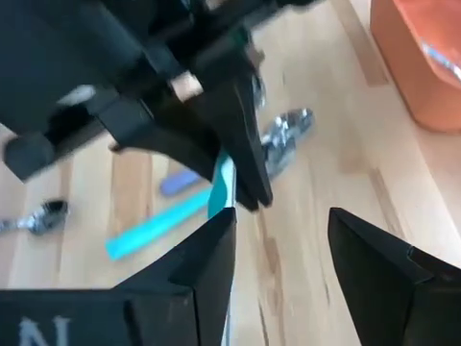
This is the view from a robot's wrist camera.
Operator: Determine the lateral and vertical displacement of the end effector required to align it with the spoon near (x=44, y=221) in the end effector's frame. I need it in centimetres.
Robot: 21.3 centimeters left, then 9.2 centimeters down.
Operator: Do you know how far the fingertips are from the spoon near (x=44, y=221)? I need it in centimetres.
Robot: 28.2 centimeters.
